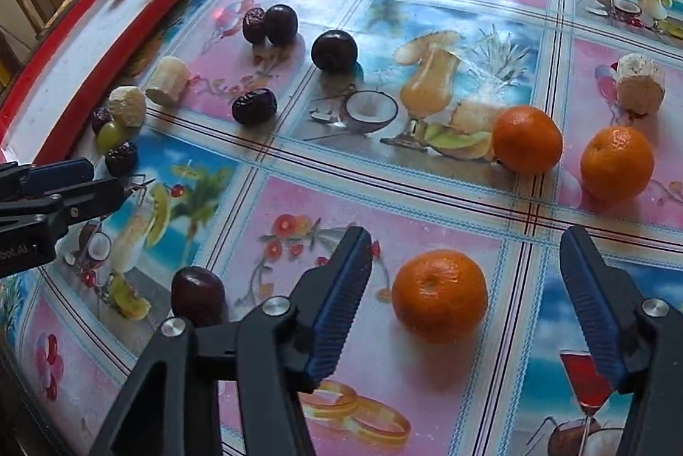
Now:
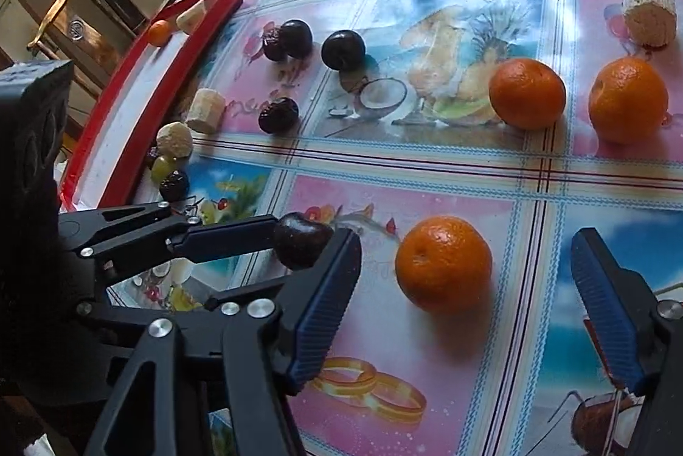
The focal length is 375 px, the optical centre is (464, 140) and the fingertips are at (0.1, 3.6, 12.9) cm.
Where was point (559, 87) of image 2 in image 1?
[559, 140]
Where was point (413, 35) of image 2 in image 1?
[407, 52]
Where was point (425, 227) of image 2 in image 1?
[426, 253]
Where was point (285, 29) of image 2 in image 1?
[273, 13]
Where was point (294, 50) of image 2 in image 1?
[277, 37]
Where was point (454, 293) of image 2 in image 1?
[446, 320]
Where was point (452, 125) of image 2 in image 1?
[444, 154]
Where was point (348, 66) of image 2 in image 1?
[337, 69]
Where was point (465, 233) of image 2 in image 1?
[465, 264]
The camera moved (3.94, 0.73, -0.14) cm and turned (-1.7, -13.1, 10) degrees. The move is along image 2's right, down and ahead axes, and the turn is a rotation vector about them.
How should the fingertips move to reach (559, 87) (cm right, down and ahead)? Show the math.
Same point in image 1: (559, 140)
Lens distortion: small
With the camera's turn undone = (559, 140) rotated by (1.7, 13.1, -10) degrees = (655, 102)
Disparity in x = 655 - 559 = 96 px
Pixels from centre = 655 - 464 = 191 px
Depth = (focal length * move right - pixels from centre * move ahead) / disparity = (375 * 3.94 - 191 * (-0.14)) / 96 = (1477.5 - (-26.74)) / 96 = 1504.24 / 96 = 15.7 cm
Right of the camera = (x - centre x) * depth / focal length = (559 - 464) * 15.7 / 375 = 4.0 cm
Down from the camera = (y - centre y) * depth / focal length = (87 - 140) * 15.7 / 375 = -2.2 cm
From the fingertips = (right, down, depth) - fingertips = (4.0, -2.2, 15.7) - (0.1, 3.6, 12.9) = (3.9, -5.8, 2.8) cm
Would the fingertips close on that exact spot? no
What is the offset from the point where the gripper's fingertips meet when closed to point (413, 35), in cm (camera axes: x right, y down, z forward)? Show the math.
Same point in image 1: (407, 52)
Lens distortion: small
With the camera's turn undone = (407, 52) rotated by (1.7, 13.1, -10) degrees = (477, 45)
Disparity in x = 477 - 413 = 64 px
Pixels from centre = 477 - 464 = 13 px
Depth = (focal length * move right - pixels from centre * move ahead) / disparity = (375 * 3.94 - 13 * (-0.14)) / 64 = (1477.5 - (-1.82)) / 64 = 1479.32 / 64 = 23.1 cm
Right of the camera = (x - centre x) * depth / focal length = (413 - 464) * 23.1 / 375 = -3.1 cm
Down from the camera = (y - centre y) * depth / focal length = (35 - 140) * 23.1 / 375 = -6.5 cm
From the fingertips = (right, down, depth) - fingertips = (-3.1, -6.5, 23.1) - (0.1, 3.6, 12.9) = (-3.2, -10.1, 10.2) cm
Would the fingertips close on that exact spot? no
